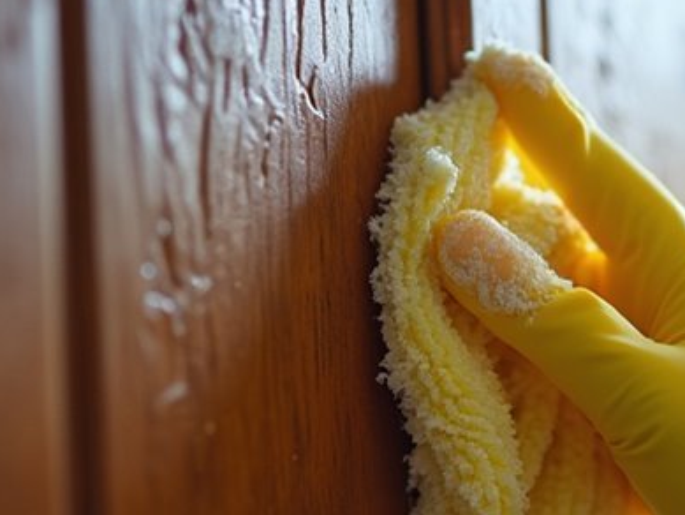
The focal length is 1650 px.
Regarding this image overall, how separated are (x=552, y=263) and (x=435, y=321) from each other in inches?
2.7

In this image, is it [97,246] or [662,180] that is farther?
[662,180]

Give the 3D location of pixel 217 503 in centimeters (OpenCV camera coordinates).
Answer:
(-4, 7, 48)

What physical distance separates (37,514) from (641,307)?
0.82 ft

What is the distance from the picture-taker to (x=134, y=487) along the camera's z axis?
45 centimetres

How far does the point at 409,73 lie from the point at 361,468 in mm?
142

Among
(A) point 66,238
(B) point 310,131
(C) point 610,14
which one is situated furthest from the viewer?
(C) point 610,14

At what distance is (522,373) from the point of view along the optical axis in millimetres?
577

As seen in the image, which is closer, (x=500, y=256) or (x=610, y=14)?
(x=500, y=256)

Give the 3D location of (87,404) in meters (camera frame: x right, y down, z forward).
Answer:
(-0.07, 0.04, 0.44)

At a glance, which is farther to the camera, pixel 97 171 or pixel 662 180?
pixel 662 180

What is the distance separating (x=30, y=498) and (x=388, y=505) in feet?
0.55

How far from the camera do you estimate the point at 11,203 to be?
16.4 inches

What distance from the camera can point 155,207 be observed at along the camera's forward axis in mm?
466

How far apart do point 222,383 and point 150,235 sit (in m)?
0.05

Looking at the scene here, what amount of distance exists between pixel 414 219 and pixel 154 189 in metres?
0.11

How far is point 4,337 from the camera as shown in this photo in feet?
1.35

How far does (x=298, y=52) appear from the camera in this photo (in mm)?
532

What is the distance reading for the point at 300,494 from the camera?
1.69ft

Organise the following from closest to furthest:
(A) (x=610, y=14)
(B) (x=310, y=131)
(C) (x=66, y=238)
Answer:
(C) (x=66, y=238) < (B) (x=310, y=131) < (A) (x=610, y=14)

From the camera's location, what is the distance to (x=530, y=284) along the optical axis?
0.54 meters

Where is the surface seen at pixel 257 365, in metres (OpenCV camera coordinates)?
(-0.02, 0.03, 0.50)

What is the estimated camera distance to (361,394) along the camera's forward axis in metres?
0.54
